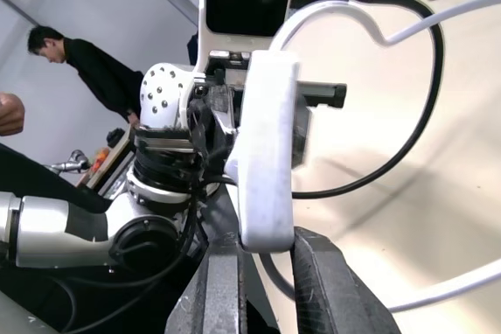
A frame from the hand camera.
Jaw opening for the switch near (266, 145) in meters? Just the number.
0.015

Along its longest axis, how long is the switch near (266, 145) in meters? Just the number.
0.053

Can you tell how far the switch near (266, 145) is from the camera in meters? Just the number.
0.089

